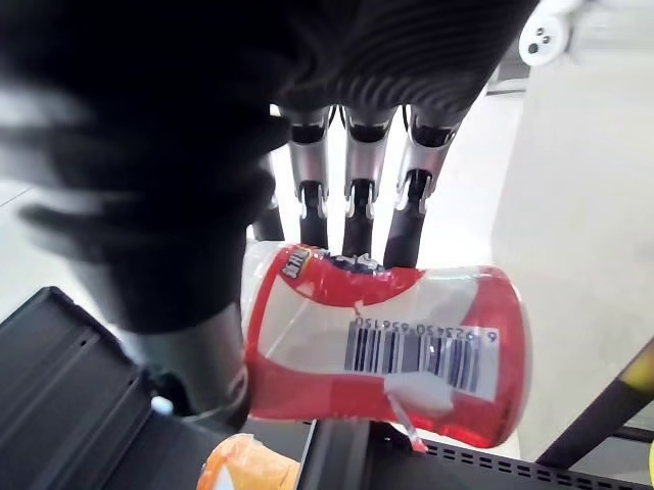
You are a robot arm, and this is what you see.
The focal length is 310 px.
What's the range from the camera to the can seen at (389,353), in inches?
3.6

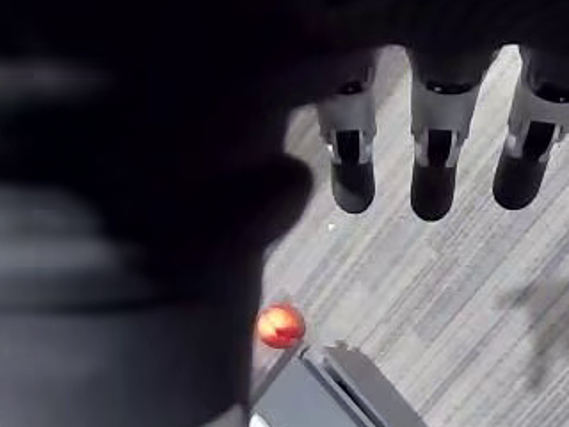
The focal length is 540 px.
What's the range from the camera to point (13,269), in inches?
2.2

